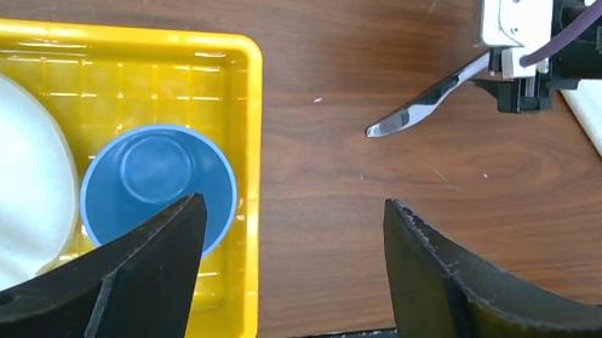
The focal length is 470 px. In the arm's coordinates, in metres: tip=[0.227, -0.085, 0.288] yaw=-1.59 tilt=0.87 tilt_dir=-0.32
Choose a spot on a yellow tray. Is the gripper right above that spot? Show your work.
Yellow tray: at (108, 81)
Going straight down, the gripper lands at: (221, 164)
Error right in the image: about -0.071 m
Error up in the image: about 0.056 m
Image right, in the arm's axes = (cos(yaw), sin(yaw)) = (cos(-1.59), sin(-1.59)) = (-0.019, -1.000)
Image up, in the arm's axes = (-sin(yaw), cos(yaw)) = (1.000, -0.019)
Move = error right * image right + error up * image up = -0.071 * (-0.019, -1.000) + 0.056 * (1.000, -0.019) = (0.057, 0.070) m
New position = tip + move = (0.227, -0.085) + (0.057, 0.070) = (0.284, -0.015) m
Length of the move = sqrt(0.057^2 + 0.070^2) = 0.090 m
Lined up (within 0.02 m)? 0.090 >= 0.02, so no
